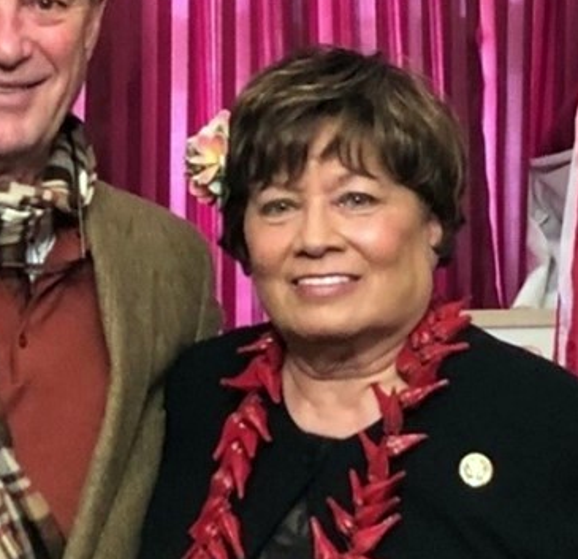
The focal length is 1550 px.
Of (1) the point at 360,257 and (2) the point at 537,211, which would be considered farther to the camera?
(2) the point at 537,211

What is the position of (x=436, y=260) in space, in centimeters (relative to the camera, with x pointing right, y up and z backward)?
(16, 2, -175)

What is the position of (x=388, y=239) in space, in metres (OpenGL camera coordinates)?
(0.10, 0.04, -1.64)

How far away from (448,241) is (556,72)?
3.45ft

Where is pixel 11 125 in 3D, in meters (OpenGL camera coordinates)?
(-0.31, 0.17, -1.70)

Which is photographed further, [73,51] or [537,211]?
[537,211]

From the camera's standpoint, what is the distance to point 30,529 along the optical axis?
62.7 inches

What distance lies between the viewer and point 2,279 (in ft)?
5.63

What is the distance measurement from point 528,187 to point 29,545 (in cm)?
141

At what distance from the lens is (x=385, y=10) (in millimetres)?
2681

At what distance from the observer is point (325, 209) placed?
1641 millimetres

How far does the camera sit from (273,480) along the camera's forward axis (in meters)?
1.66

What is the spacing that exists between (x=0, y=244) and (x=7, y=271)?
0.05 m

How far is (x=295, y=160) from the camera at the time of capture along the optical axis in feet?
5.43

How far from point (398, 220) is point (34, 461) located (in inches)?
18.2

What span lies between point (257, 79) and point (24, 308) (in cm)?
36

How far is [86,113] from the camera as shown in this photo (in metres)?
2.63

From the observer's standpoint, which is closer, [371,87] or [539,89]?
[371,87]

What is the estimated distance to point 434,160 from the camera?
1667mm

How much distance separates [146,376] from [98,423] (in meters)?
0.11

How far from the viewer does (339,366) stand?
5.60ft
